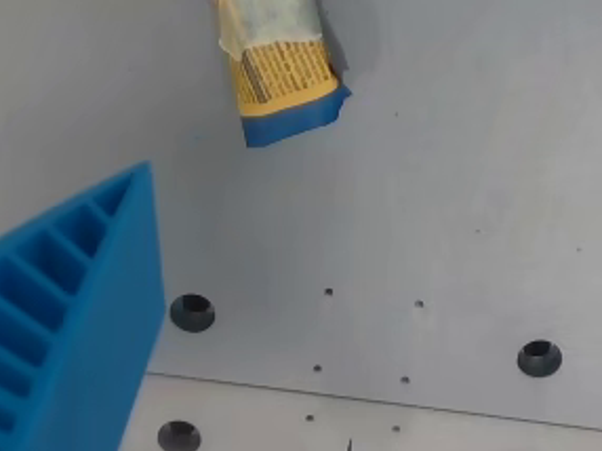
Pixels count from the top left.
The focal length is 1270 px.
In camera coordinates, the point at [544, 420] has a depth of 52 cm.
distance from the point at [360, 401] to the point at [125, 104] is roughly 16 cm
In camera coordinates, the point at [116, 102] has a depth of 47 cm.
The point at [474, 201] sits 48 cm from the camera.
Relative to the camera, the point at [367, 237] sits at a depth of 49 cm.
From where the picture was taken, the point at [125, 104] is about 47 cm away.
